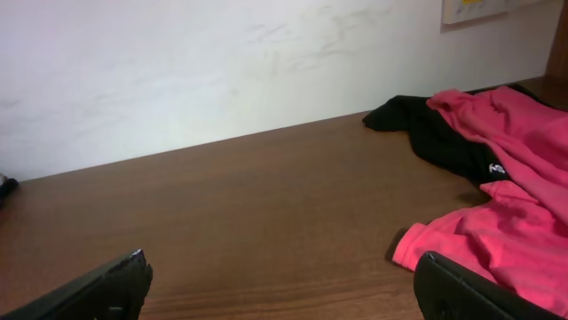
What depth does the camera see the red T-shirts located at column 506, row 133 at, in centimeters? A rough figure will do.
~38 cm.
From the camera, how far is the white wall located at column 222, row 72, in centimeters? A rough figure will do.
~57 cm.
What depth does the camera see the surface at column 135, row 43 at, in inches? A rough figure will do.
~21 in.
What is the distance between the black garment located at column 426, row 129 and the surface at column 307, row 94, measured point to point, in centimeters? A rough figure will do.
~24 cm.
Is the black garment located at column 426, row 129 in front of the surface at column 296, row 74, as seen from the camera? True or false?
True.
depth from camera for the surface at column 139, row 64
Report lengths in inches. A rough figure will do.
~22 in.
